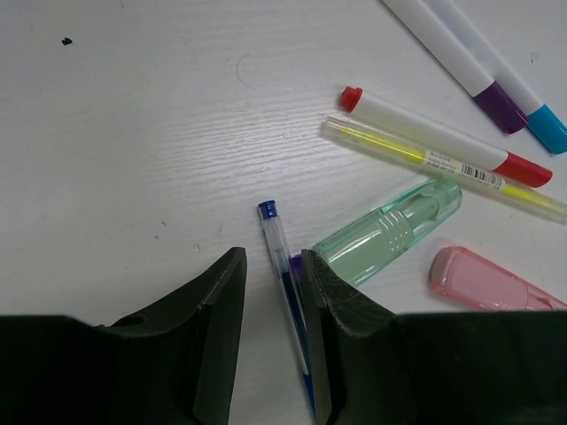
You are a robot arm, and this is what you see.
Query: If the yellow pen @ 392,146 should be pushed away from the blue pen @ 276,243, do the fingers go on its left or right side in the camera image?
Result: left
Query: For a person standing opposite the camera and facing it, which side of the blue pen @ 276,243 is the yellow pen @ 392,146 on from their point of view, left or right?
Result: left
